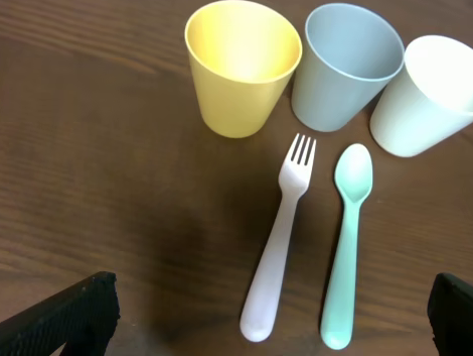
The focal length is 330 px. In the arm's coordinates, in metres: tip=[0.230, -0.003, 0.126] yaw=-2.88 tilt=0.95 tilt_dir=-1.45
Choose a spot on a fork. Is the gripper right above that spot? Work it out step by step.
Fork: pixel (282, 240)
Spot straight below the gripper: (225, 320)
Offset right in the picture: about 0.036 m
Offset up in the picture: about 0.053 m
Picture right, in the arm's axes = (cos(yaw), sin(yaw)) = (cos(-2.88), sin(-2.88)) = (-0.966, -0.259)
Picture up, in the arm's axes = (-sin(yaw), cos(yaw)) = (0.259, -0.966)
Move = offset right * picture right + offset up * picture up = 0.036 * (-0.966, -0.259) + 0.053 * (0.259, -0.966) = (-0.021, -0.061) m
New position = tip + move = (0.230, -0.003) + (-0.021, -0.061) = (0.209, -0.064) m
Length of the move = sqrt((-0.021)^2 + (-0.061)^2) = 0.065 m
Lined up (within 0.02 m)? 0.065 >= 0.02, so no
